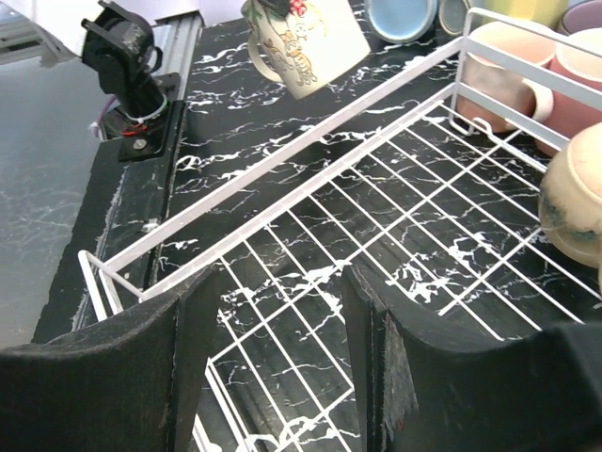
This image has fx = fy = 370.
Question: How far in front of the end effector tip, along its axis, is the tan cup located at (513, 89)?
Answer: Something like 0.256 m.

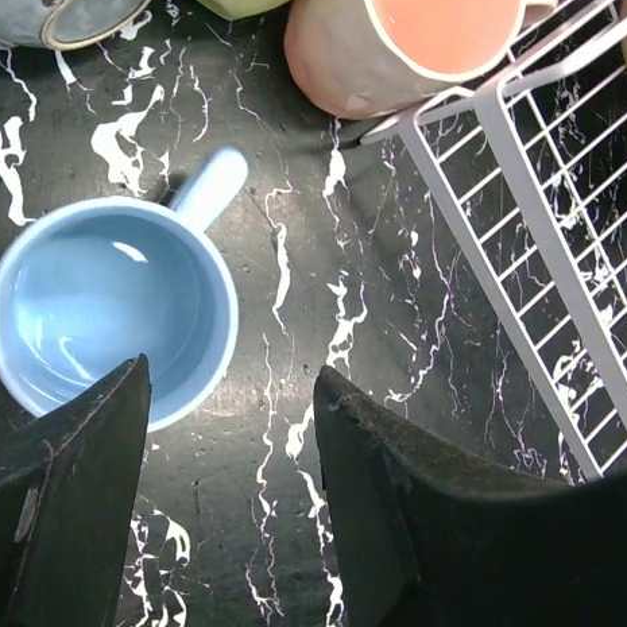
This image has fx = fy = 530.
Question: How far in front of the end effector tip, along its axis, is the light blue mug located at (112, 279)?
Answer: Something like 0.074 m.

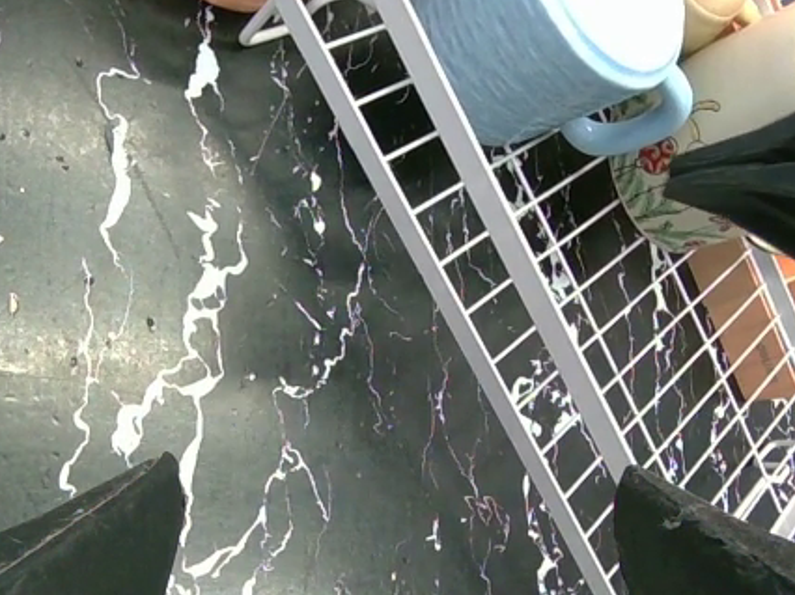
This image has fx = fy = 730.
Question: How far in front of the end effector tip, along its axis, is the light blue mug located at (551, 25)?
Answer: Something like 0.199 m.

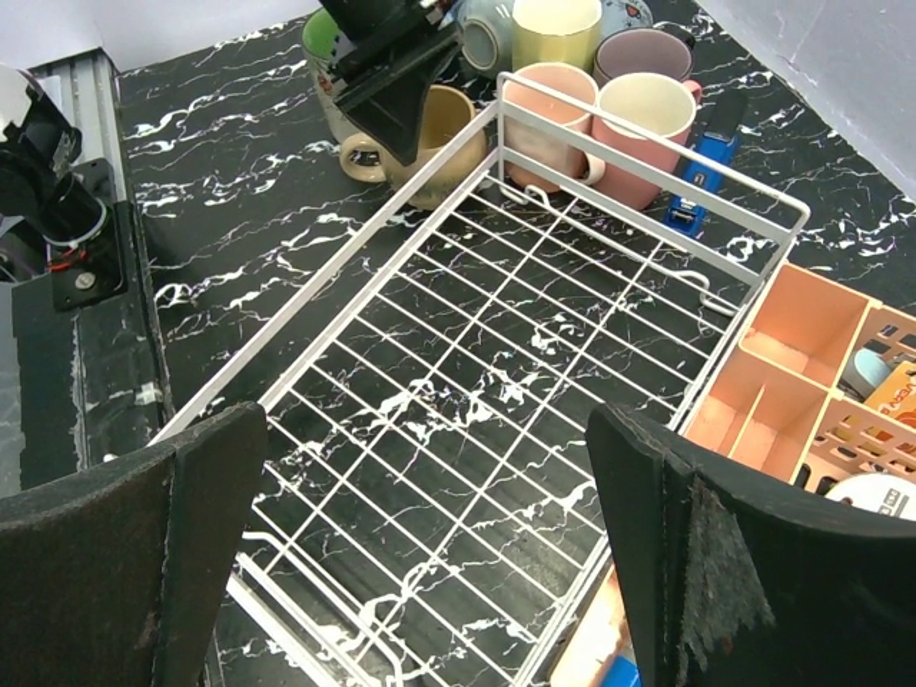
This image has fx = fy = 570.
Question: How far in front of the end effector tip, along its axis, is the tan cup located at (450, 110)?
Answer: Something like 0.425 m.

